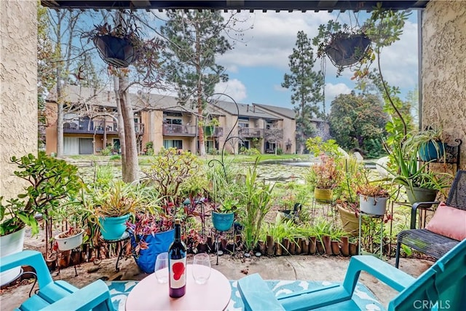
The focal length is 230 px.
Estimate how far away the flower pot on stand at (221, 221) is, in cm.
211.0
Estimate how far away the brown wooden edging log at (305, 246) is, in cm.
234.4
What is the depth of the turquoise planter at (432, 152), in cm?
207.4
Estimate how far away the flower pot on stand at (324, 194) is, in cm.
251.4
